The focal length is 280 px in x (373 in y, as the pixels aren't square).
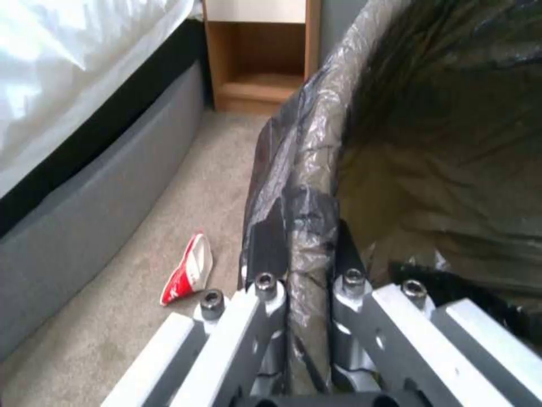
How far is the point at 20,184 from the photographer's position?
1.574ft

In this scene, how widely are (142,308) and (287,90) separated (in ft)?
2.751

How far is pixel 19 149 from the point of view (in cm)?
45.6

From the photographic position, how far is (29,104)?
0.451 meters

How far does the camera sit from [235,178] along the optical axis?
0.908 metres

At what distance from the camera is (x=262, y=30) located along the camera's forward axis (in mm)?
1292

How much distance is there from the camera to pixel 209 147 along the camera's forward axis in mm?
1016

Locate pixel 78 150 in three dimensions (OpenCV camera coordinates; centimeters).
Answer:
(-40.3, -8.4, 57.7)

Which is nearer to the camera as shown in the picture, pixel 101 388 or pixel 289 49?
pixel 101 388

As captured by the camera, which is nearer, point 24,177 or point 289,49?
point 24,177

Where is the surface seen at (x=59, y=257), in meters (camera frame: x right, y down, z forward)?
(-0.437, 0.083, 0.568)

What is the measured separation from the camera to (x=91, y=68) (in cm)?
54.0

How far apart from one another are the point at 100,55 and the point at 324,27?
96.2 centimetres

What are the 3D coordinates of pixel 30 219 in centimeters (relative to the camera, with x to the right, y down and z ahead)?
(-44.6, 2.2, 50.9)

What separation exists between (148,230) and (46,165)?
0.286m

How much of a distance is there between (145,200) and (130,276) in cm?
17.9

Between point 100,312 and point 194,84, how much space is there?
635 mm

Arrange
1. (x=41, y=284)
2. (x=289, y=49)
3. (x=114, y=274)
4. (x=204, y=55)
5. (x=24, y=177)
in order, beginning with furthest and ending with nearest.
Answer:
(x=289, y=49) → (x=204, y=55) → (x=114, y=274) → (x=41, y=284) → (x=24, y=177)

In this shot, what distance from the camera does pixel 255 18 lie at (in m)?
0.957

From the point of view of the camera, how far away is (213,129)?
1099 mm

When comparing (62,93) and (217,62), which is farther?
(217,62)

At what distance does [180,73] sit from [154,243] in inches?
17.37

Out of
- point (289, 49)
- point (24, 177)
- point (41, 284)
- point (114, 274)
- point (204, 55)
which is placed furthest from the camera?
point (289, 49)
